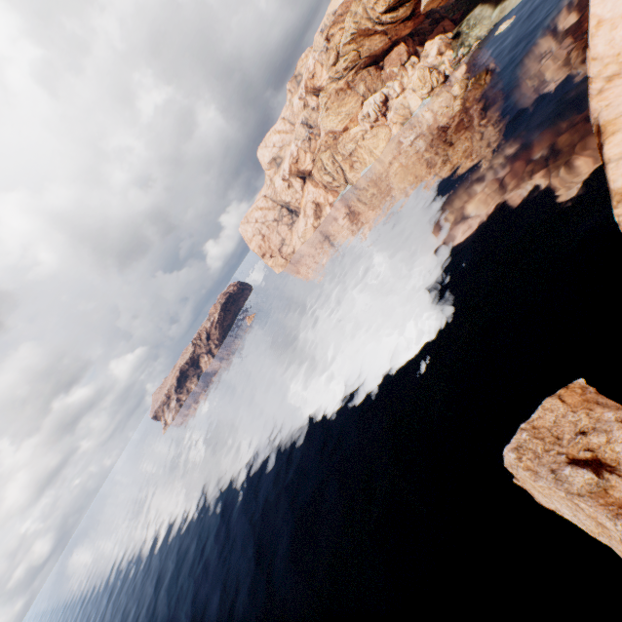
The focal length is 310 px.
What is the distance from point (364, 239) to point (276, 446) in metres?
51.3

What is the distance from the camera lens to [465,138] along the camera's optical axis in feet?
199

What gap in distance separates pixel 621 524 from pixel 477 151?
55964 mm

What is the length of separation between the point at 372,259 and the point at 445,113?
4520 centimetres

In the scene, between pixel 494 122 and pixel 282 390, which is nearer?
pixel 494 122

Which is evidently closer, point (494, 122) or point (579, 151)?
point (579, 151)

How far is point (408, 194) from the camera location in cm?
6990

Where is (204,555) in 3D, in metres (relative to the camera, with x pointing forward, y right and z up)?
(57.86, -19.71, -45.23)

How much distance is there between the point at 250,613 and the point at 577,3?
106 m

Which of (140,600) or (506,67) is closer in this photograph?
(506,67)

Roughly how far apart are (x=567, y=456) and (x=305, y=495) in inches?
1275

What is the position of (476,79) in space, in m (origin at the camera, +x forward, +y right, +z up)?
(73.11, 38.86, 54.35)

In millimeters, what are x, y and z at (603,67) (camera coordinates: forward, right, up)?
(17785, 16750, 13895)

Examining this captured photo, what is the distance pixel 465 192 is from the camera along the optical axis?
5027cm

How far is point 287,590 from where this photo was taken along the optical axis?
3605cm

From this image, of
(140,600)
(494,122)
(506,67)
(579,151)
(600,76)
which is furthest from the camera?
(140,600)

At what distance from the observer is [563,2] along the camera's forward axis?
5735 cm

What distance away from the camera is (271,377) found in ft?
261

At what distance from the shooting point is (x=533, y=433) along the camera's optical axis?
883 inches

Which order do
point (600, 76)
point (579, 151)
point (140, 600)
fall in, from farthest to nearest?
point (140, 600) → point (579, 151) → point (600, 76)

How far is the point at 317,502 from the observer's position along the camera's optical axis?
39853 mm

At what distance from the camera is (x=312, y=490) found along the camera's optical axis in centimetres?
4188

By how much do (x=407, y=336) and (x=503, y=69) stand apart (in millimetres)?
62297
